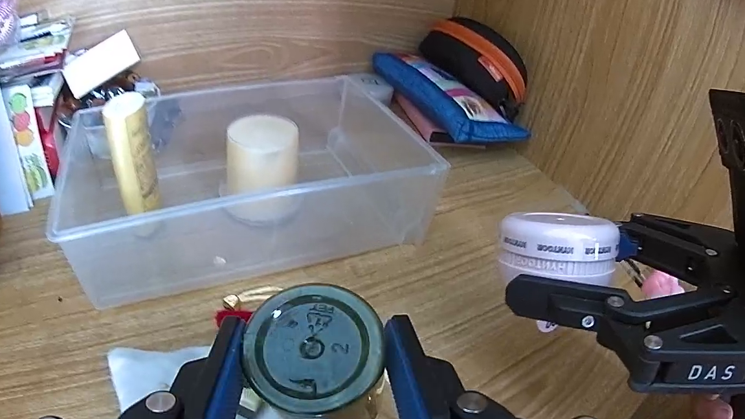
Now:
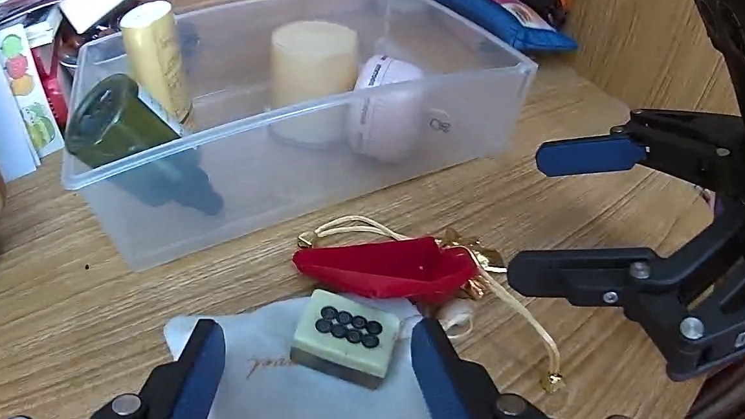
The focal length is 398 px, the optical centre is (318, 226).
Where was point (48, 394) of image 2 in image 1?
[16, 391]
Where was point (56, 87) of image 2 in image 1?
[52, 142]
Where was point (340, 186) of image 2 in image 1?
[264, 262]
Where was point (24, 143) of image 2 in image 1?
[21, 186]
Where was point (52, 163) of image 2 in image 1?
[41, 207]
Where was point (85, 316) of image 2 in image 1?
[53, 337]
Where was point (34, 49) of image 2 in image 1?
[37, 108]
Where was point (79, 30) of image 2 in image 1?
[76, 95]
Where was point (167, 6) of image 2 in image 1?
[142, 100]
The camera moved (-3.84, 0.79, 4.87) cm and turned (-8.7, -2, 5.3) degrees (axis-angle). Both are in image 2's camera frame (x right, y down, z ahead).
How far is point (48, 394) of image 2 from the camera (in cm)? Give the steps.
Same point in image 1: (16, 391)
Lens distortion: too large to triangulate
Depth ≈ 14.7 cm
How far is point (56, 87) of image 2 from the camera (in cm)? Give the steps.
Same point in image 1: (52, 142)
Lens distortion: too large to triangulate
Depth ≈ 23.9 cm
